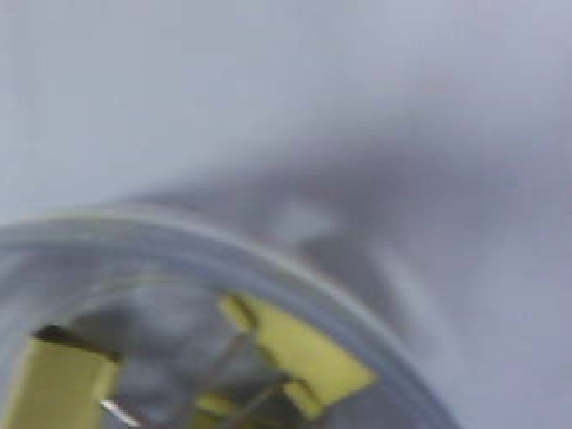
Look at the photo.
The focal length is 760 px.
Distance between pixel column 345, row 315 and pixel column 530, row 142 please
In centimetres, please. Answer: 4.4
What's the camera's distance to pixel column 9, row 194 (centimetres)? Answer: 13.6
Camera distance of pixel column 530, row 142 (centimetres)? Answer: 13.9
